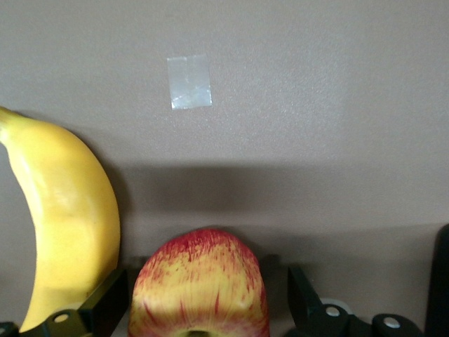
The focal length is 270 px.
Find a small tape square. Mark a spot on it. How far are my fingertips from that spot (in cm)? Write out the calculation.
Where the fingertips would meet: pixel (209, 274), depth ≈ 16.4 cm
Small tape square: pixel (190, 82), depth ≈ 15.7 cm
Forward = object depth - fingertip depth = 15.7 - 16.4 = -0.7 cm
Right of the fingertips ≈ -1.1 cm
Down from the fingertips ≈ -11.4 cm
Straight-line distance = √(forward² + right² + down²) = √((-0.7)² + (-1.1)² + (-11.4)²) = 11.5 cm
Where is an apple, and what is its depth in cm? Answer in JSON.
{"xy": [200, 283], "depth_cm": 11.2}
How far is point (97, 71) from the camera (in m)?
0.155
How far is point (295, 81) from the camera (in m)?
0.157
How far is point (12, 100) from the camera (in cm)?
15.7
